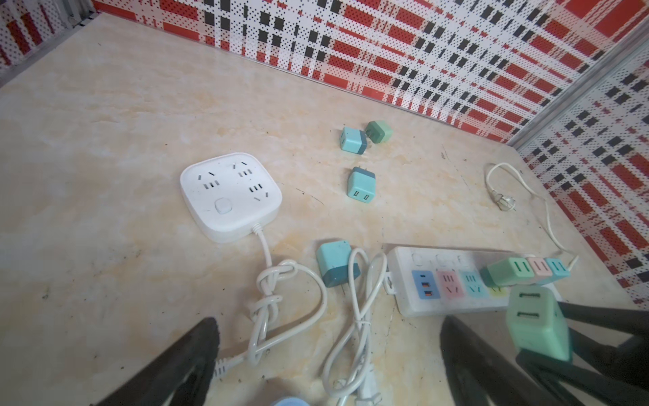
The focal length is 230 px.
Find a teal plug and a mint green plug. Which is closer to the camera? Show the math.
Teal plug: pixel (332, 255), depth ≈ 27.2 cm
Mint green plug: pixel (537, 324), depth ≈ 15.1 cm
Compare the depths: 15.1 < 27.2
Closer: mint green plug
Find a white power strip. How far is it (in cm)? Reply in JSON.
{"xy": [438, 285], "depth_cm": 29.8}
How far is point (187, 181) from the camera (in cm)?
25.7
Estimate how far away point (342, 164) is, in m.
0.41
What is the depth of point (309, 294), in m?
0.26
